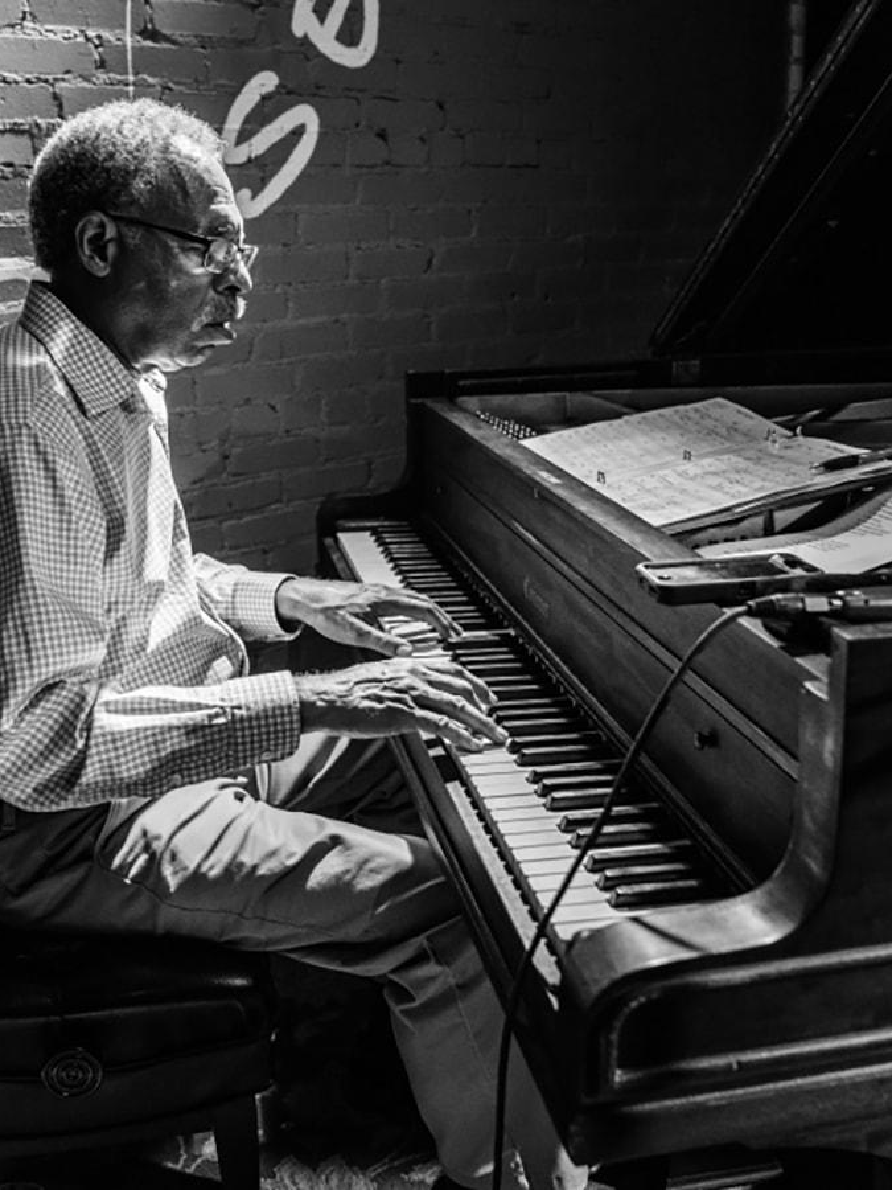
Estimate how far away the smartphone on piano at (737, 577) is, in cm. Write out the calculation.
Opposite edges: (639, 580), (819, 569)
Real span ~ 18.7 cm
Span in pixels = sqrt((819 - 639)**2 + (580 - 569)**2) = 180 px
Focal length ~ 1160 px
Depth = focal length * real span / span in pixels = 1160 * 18.7 / 180 = 120.5 cm
